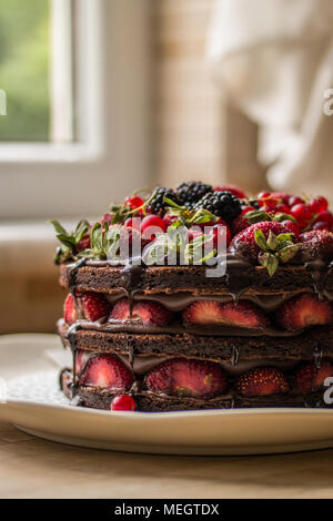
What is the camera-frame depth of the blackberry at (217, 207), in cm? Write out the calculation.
Opposite edges: (203, 196), (239, 215)
Physical size across the line of sight ~ 2.1 cm
Size in the image = sqrt((239 - 203)**2 + (215 - 196)**2) = 41 px
Focal length ~ 1380 px
Distance = focal length * physical size / size in the image = 1380 * 2.1 / 41 = 70.7 cm
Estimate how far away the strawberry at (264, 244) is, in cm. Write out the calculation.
Opposite edges: (238, 233), (292, 260)
Physical size across the line of sight ~ 2.9 cm
Size in the image = sqrt((292 - 238)**2 + (260 - 233)**2) = 60 px
Distance = focal length * physical size / size in the image = 1380 * 2.9 / 60 = 66.7 cm
